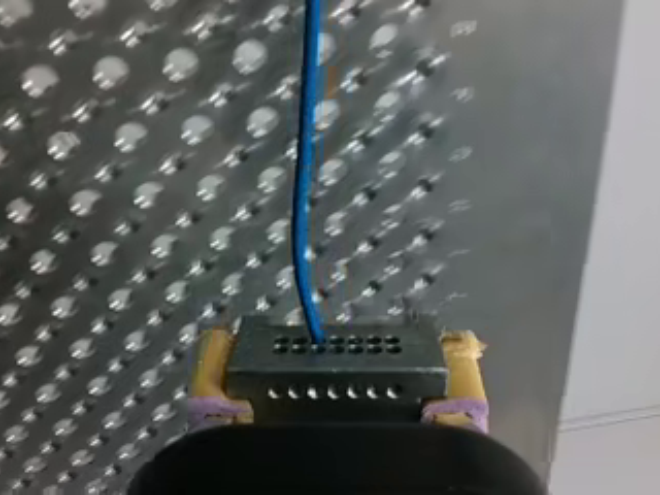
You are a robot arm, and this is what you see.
What's the z-distance of pixel <75, 106> from the camera, in cm? Roughly is fine. Tell me briefly.
Estimated at 18 cm.
Am I right that pixel <545, 52> is closer to the camera than pixel <69, 458>, or not?
Yes
Say the depth of pixel <425, 176>. [cm] Roughly is fine. Tell me briefly.
Close to 21 cm.
